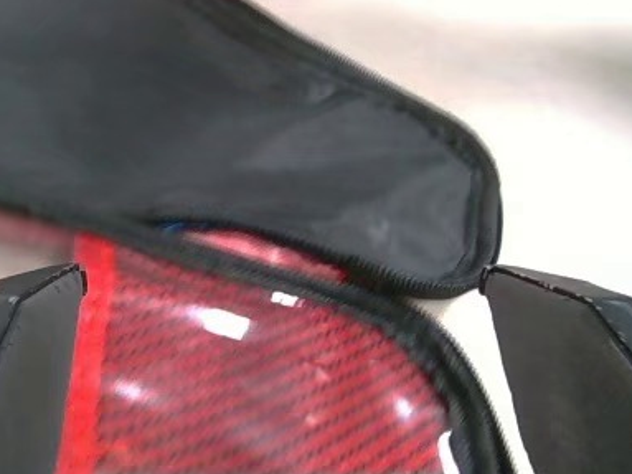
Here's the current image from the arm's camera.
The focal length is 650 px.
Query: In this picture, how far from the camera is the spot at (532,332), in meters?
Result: The spot at (532,332) sits about 0.094 m away.
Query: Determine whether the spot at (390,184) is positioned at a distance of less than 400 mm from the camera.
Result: yes
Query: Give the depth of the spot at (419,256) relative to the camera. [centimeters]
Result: 22.2 cm from the camera.
